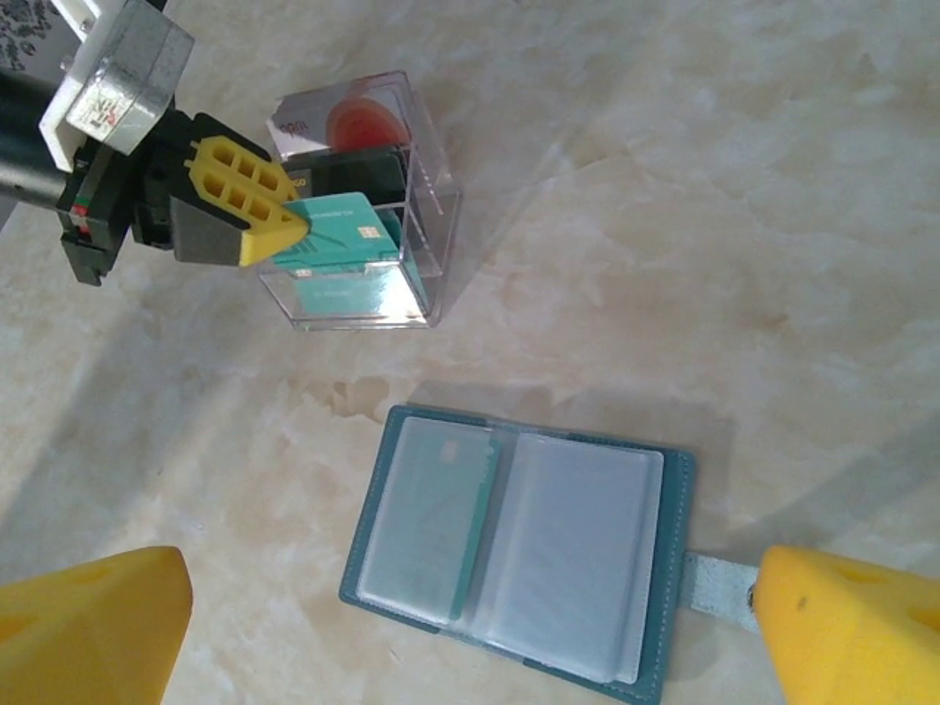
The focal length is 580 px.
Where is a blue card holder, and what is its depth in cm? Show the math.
Position in the image: (432, 554)
Opposite edges: (360, 521), (679, 580)
Span in pixels = sqrt((679 - 360)**2 + (580 - 521)**2) = 324 px
Real span ~ 15.6 cm
Distance = focal length * real span / span in pixels = 580 * 15.6 / 324 = 27.9 cm
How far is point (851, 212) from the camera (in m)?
0.267
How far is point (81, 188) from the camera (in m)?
0.237
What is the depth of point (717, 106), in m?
0.315
